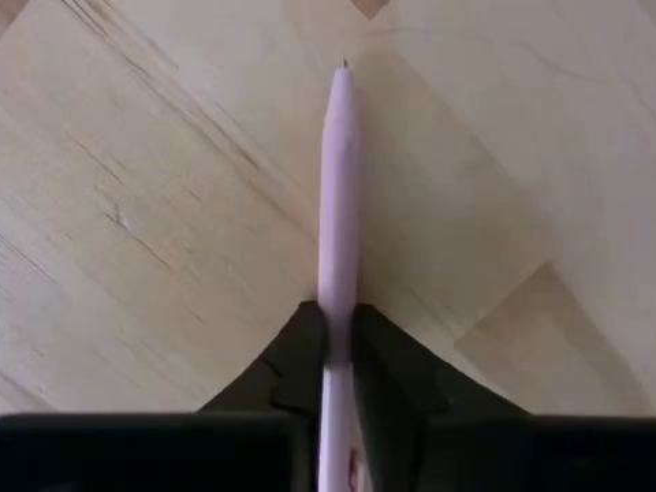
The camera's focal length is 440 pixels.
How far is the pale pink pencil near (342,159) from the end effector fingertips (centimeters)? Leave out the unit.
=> 4.1
